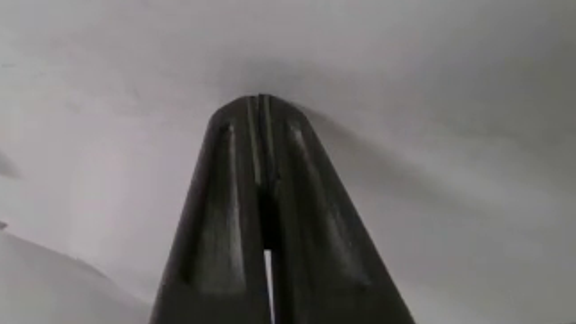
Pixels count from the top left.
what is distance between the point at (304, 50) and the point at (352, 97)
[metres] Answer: Somewhere around 0.016 metres.
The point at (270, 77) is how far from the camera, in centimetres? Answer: 12.3 centimetres.
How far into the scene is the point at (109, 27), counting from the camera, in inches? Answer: I'd say 4.8 inches.
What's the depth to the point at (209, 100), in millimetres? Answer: About 139 millimetres.
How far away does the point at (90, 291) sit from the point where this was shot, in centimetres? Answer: Somewhere near 90.1 centimetres.
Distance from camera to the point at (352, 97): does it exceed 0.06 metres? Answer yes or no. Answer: Yes.
